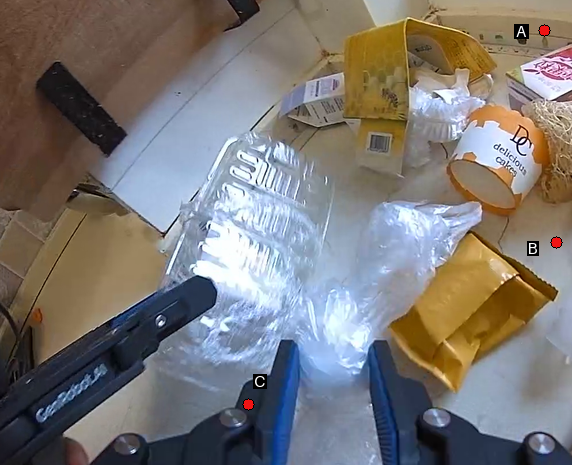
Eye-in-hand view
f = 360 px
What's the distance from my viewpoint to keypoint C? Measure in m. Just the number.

0.087

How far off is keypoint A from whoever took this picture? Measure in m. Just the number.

0.235

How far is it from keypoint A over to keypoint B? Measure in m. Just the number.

0.240

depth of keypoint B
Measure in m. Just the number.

0.163

